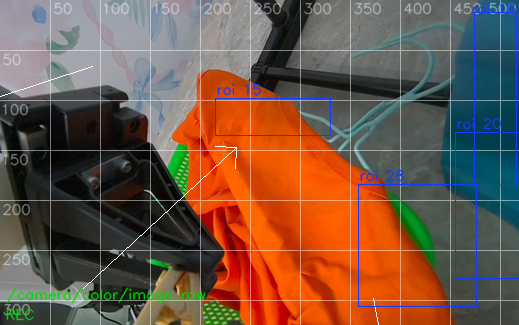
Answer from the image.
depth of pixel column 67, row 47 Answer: ~0.55 m
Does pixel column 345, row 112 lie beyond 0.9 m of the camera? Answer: no
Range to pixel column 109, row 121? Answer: ~0.13 m
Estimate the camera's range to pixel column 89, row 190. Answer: ~0.10 m
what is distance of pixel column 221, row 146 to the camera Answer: ~0.35 m
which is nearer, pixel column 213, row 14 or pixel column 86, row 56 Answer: pixel column 86, row 56
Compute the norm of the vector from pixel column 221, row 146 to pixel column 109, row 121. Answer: ~0.22 m
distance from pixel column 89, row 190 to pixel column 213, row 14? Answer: ~0.68 m
